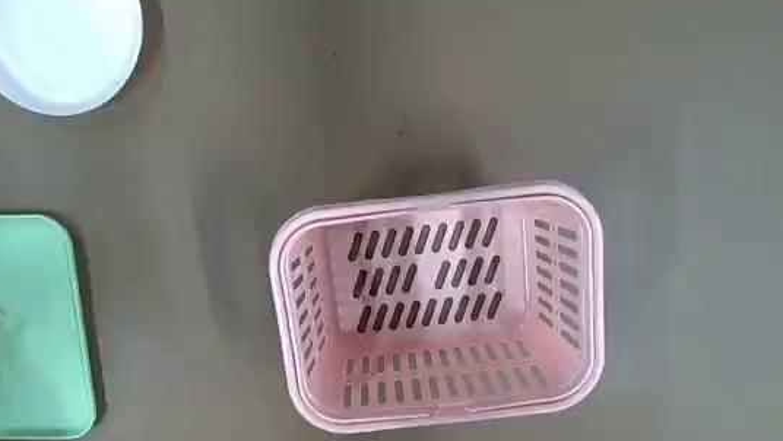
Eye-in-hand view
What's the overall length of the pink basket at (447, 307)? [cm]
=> 27.3cm
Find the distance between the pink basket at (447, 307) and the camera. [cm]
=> 63.0cm
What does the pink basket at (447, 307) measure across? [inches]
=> 7.5in
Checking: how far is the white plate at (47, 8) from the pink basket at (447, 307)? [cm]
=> 51.3cm
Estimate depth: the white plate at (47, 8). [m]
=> 0.562m
